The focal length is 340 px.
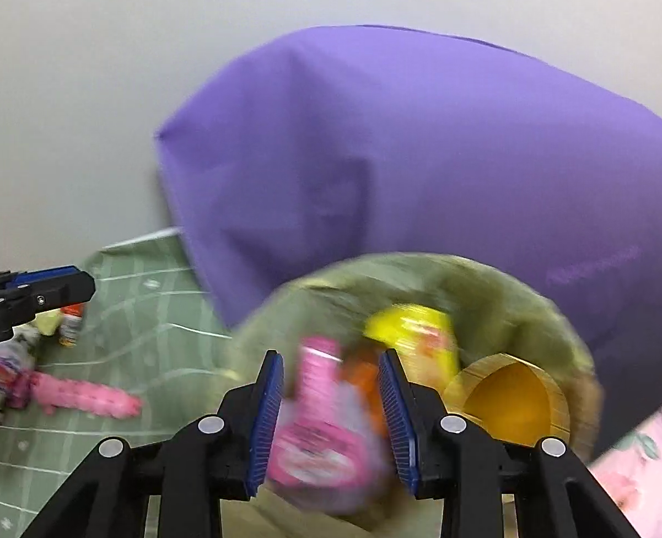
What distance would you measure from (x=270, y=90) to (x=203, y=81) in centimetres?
8.8

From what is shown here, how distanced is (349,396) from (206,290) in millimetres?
198

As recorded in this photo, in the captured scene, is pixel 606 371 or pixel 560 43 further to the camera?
pixel 606 371

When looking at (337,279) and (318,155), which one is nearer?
(337,279)

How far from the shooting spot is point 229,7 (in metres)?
0.268

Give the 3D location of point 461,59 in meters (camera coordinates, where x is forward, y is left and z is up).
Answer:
(0.297, -0.140, 0.226)

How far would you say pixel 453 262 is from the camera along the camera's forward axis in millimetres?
235

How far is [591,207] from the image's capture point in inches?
13.43

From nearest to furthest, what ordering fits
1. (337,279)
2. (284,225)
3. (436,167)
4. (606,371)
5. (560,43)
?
(337,279) → (436,167) → (284,225) → (560,43) → (606,371)

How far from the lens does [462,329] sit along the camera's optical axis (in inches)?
9.55

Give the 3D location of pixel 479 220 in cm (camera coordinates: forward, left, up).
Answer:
(30.1, -14.2, 4.6)

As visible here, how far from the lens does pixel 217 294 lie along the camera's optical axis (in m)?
0.326

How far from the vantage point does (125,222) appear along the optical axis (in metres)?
0.365

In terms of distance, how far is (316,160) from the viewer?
0.293 m

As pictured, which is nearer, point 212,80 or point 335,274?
point 335,274

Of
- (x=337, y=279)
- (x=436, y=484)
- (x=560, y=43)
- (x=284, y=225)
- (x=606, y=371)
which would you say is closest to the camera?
(x=436, y=484)

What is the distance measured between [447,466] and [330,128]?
27.5cm

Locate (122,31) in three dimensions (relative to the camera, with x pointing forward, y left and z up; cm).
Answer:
(24.6, 22.2, 25.6)

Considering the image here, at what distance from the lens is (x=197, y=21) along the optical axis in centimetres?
26.7

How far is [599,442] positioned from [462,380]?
0.425 metres

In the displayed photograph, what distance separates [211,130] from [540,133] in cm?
33.9

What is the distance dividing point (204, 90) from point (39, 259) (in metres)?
0.335

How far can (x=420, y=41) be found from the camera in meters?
0.297
